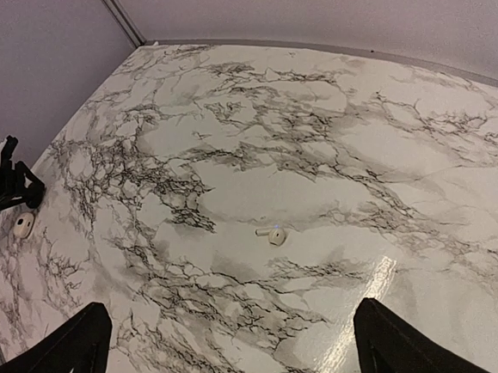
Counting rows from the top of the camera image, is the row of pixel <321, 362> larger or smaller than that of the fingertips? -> Larger.
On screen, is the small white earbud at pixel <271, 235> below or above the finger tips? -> Above.
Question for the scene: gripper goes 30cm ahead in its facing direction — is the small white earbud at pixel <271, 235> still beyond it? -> Nope.
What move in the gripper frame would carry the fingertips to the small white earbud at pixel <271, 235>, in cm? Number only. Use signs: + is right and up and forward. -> [3.9, -9.2, 16.6]
